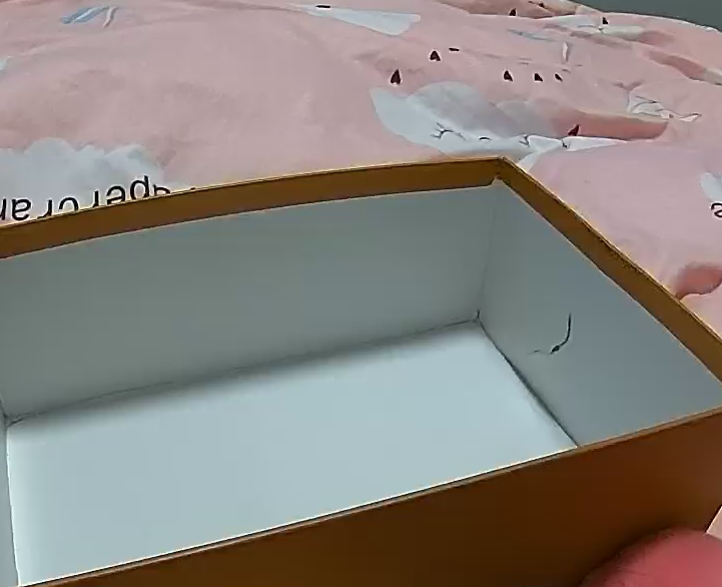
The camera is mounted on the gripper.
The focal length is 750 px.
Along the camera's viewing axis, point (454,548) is 8.6in out.
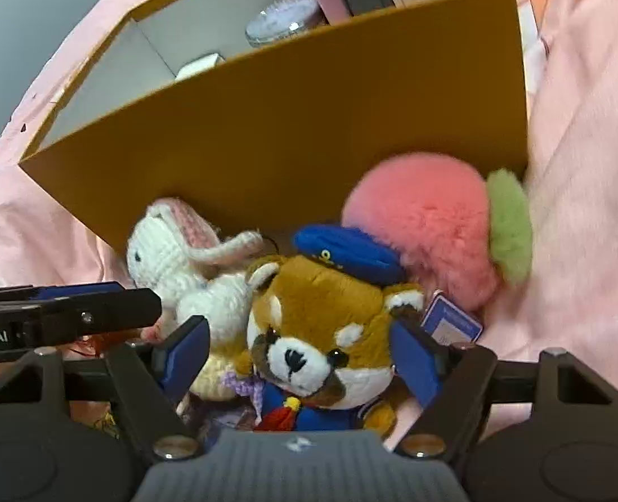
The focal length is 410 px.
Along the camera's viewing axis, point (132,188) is 9.3in out.
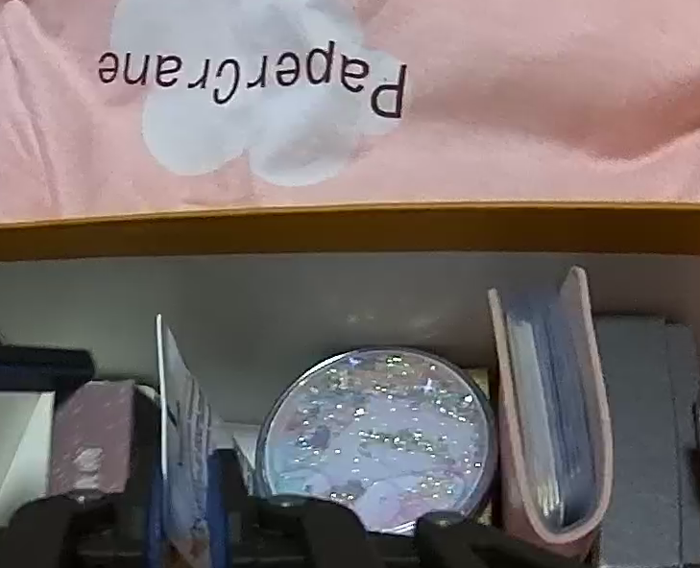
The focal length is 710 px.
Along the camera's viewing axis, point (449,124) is 12.3in out.
